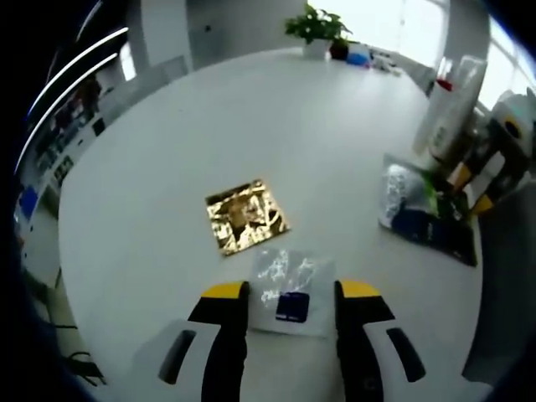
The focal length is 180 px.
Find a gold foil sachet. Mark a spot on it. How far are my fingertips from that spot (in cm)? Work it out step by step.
Where the fingertips would meet: at (281, 274), depth ≈ 12.4 cm
Gold foil sachet: at (245, 216), depth ≈ 15.6 cm
Forward = object depth − fingertip depth = 15.6 − 12.4 = 3.2 cm
Right of the fingertips ≈ -3.2 cm
Down from the fingertips ≈ -4.1 cm
Total distance = √(forward² + right² + down²) = √(3.2² + (-3.2)² + (-4.1)²) = 6.1 cm
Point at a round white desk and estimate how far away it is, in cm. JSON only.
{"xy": [167, 167], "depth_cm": 20.0}
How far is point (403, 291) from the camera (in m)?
0.110
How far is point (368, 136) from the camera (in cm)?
22.7
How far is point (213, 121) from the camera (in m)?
0.264
